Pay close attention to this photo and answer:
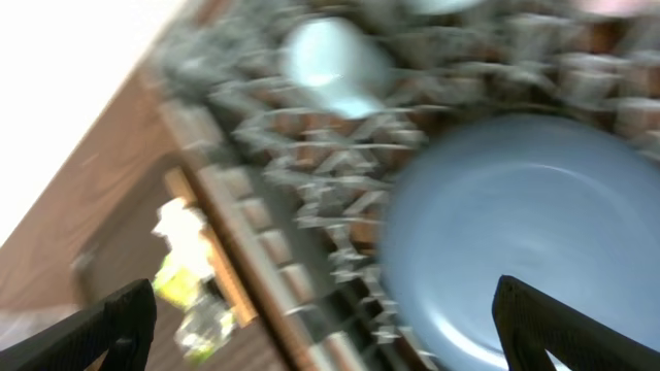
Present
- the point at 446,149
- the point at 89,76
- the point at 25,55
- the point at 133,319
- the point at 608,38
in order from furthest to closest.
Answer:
the point at 89,76
the point at 25,55
the point at 608,38
the point at 446,149
the point at 133,319

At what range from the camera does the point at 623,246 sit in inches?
7.06

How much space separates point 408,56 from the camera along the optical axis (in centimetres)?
32.7

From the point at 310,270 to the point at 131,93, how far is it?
441mm

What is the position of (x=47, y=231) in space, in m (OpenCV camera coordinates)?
(-0.527, 0.089, 0.625)

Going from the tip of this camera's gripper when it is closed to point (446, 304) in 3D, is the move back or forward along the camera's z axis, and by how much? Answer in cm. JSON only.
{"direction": "forward", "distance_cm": 11.8}

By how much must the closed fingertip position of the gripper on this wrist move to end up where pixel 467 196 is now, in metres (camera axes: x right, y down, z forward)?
(0.089, -0.027, 0.116)

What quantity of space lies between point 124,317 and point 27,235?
0.800 metres

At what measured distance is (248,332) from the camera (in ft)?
1.333

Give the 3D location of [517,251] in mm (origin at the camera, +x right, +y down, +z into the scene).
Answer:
(113, 40, 197)

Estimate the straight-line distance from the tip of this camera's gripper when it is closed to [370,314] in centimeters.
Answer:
26.1

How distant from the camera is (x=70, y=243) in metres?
0.589

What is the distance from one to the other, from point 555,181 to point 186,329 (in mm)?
457

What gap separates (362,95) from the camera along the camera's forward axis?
288mm

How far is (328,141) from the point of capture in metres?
0.363

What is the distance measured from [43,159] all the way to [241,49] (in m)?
0.447

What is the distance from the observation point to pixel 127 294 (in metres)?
0.080

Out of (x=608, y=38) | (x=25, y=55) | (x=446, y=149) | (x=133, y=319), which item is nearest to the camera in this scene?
(x=133, y=319)

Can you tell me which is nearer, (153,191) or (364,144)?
(364,144)

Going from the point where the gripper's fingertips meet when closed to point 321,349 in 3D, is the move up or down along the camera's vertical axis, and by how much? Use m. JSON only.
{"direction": "down", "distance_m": 0.105}

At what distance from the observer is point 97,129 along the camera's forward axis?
0.577 m

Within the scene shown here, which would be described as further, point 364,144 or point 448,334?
point 364,144

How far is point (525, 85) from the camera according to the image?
28.1 centimetres

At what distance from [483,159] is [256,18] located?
0.328 meters

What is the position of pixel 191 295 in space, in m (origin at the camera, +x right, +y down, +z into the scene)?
(-0.181, 0.148, 0.444)

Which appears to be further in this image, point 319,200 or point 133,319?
point 319,200
